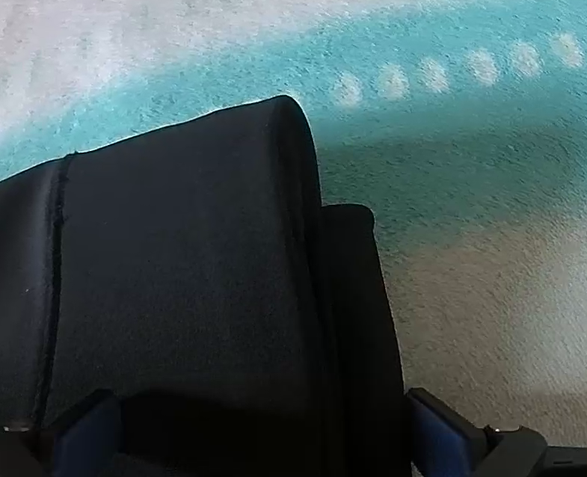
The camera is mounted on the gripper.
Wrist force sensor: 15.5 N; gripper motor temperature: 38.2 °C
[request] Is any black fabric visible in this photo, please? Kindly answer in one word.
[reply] Yes
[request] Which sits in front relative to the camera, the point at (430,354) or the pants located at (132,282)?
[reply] the pants located at (132,282)
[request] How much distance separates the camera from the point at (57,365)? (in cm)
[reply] roughly 12.8 cm
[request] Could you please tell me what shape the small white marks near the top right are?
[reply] They are roundish dots.
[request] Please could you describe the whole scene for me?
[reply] A folded piece of black fabric with a visible seam lies on a soft, fuzzy surface coloured in teal, pale and brownish-grey areas, with a row of white marks. Parts of a dark gripper can be seen at the bottom left and bottom right.
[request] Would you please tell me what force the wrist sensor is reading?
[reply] The wrist force sensor reads 15.5 N.
